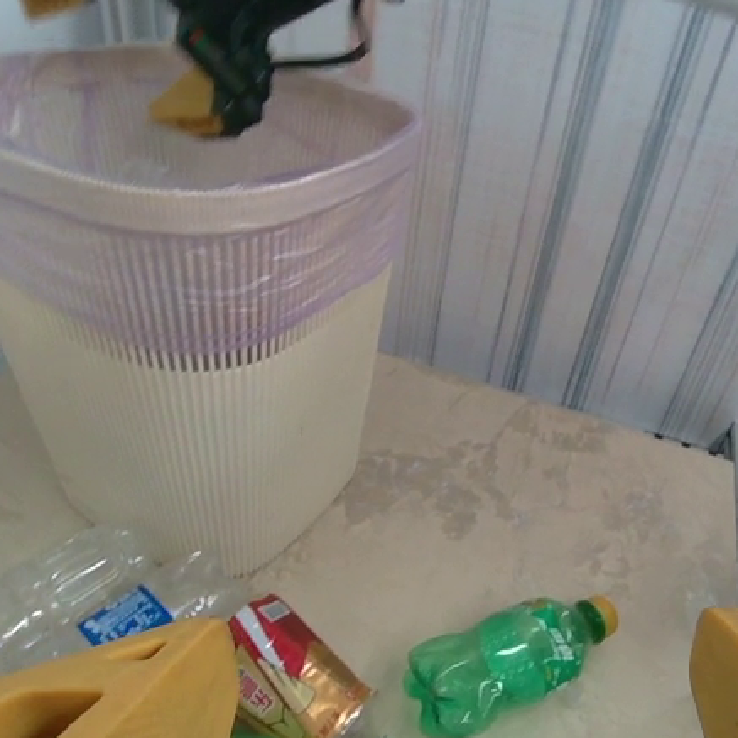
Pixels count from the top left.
the green bottle at pixel <520, 654> position wrt fingertips: Right by 4.0 centimeters; down by 24.8 centimeters; forward by 22.8 centimeters
axial distance tip to the bin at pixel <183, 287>: 23.5 centimeters
the bin side-to-side offset from the gripper axis: Left by 13.1 centimeters
